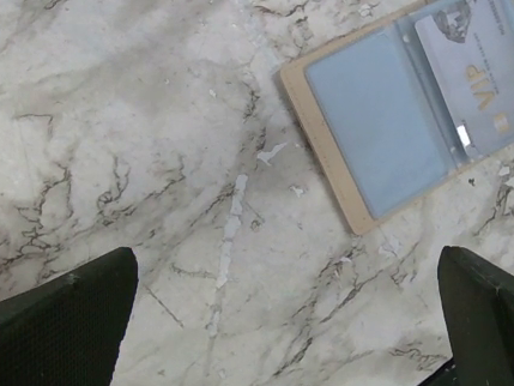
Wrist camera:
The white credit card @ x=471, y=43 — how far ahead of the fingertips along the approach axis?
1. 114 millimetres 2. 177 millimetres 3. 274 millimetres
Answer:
2
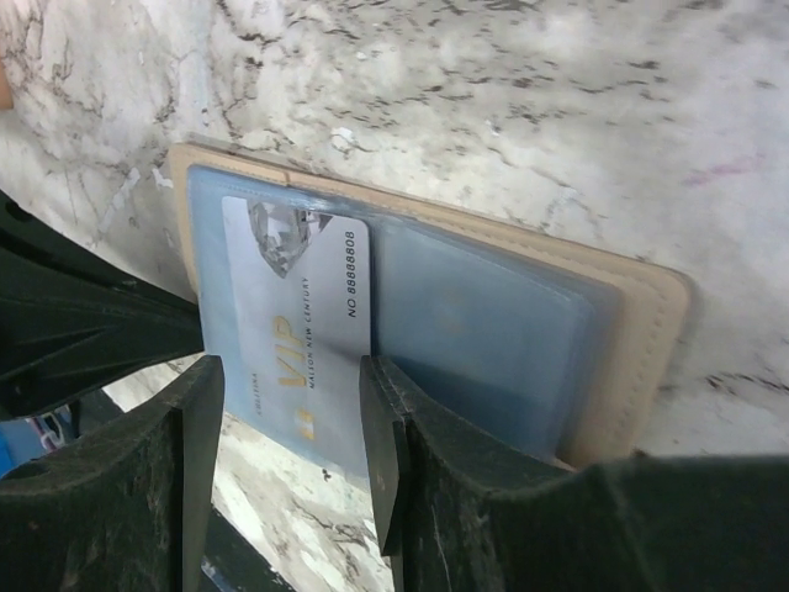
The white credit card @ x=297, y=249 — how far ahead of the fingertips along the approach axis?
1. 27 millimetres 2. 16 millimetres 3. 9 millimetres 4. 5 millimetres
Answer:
1
